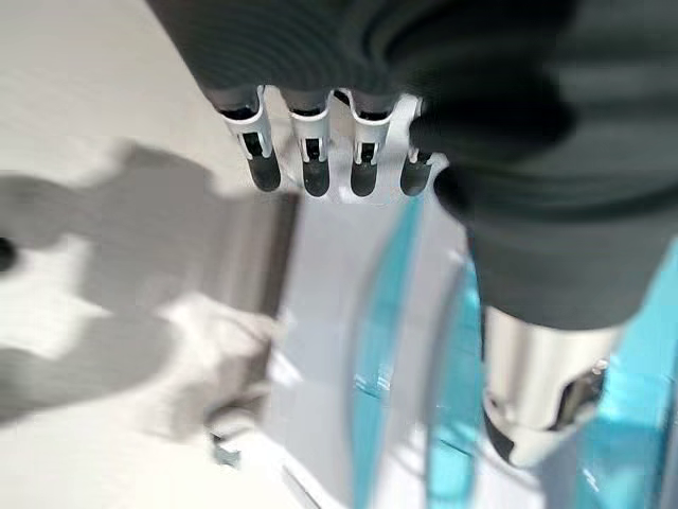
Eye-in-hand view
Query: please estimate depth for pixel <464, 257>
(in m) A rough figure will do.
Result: The camera is 0.32 meters from pixel <464, 257>.
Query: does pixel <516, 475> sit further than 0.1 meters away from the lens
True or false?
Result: true
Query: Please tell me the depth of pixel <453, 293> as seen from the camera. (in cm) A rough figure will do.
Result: Somewhere near 32 centimeters.
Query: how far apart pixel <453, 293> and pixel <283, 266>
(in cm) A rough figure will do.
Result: Somewhere around 48 centimeters.
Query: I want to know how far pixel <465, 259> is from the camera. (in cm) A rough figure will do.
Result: About 31 centimeters from the camera.
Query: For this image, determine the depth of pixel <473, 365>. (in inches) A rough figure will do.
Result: Somewhere near 11 inches.
